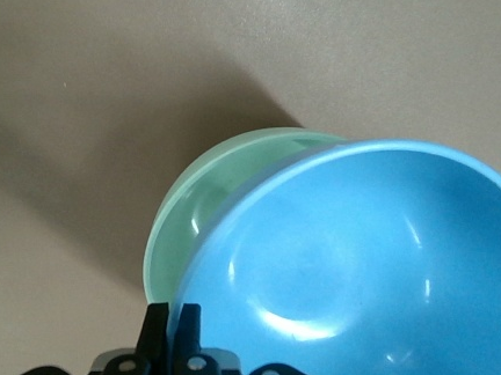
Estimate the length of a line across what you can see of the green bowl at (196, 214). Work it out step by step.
True span ≈ 10.6 cm
Opposite edges: (143, 270), (293, 127)
Span in pixels = √((293 − 143)² + (270 − 127)²) = 207 px
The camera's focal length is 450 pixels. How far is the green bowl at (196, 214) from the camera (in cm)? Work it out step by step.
Distance = focal length × true span / span in pixels = 450 × 10.6 / 207 = 23.0 cm
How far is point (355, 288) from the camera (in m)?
0.19
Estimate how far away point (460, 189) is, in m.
0.15
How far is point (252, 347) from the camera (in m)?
0.18
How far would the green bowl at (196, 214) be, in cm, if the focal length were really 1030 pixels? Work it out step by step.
Distance = focal length × true span / span in pixels = 1030 × 10.6 / 207 = 52.7 cm
